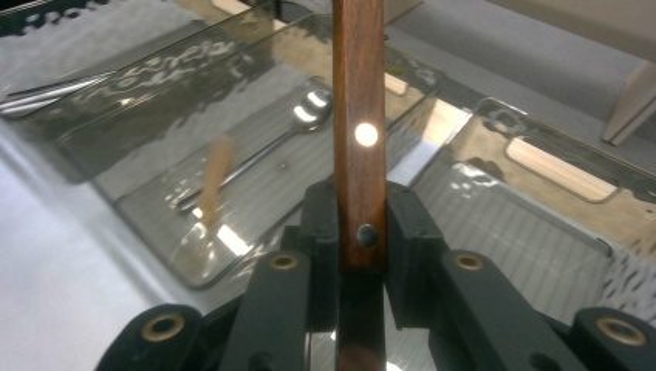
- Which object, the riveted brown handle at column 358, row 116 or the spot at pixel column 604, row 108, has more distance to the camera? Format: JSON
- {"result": "spot at pixel column 604, row 108"}
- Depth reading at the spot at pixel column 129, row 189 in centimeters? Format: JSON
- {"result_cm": 28.8}
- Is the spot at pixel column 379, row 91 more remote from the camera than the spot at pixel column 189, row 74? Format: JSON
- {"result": false}
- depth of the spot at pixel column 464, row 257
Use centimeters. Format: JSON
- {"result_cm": 7.0}
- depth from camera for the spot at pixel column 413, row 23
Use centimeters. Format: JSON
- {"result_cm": 188.7}
